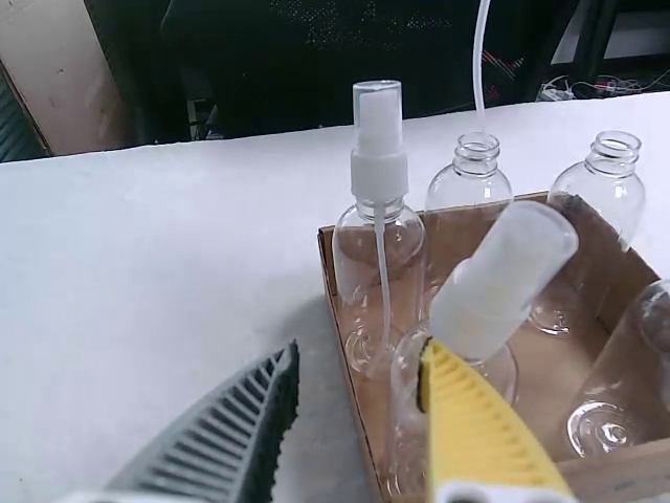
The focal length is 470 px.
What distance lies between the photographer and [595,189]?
0.22 meters

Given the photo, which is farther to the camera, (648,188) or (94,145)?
(94,145)

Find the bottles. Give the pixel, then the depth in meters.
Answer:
(380, 250), 0.206 meters

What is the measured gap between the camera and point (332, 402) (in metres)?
0.25

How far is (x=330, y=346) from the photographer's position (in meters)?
0.28

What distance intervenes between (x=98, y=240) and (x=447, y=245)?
0.27 m

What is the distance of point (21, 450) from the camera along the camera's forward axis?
0.24m

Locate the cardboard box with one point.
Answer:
(627, 477)

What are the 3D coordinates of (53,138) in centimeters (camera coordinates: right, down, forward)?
(-64.5, -25.9, 107.9)

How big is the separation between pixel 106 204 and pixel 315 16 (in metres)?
0.31

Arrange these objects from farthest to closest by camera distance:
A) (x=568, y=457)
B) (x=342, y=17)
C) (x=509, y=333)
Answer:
(x=342, y=17)
(x=568, y=457)
(x=509, y=333)

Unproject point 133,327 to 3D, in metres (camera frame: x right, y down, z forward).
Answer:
(-0.130, 0.048, 0.302)

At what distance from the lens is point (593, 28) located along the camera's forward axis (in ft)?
7.00

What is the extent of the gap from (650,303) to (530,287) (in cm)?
7.9

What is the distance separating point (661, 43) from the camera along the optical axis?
2.17 metres

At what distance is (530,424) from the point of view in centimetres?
23.5

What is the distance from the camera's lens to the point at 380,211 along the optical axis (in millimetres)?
199

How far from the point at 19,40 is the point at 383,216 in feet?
3.65

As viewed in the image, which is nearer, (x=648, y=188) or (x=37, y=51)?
(x=648, y=188)
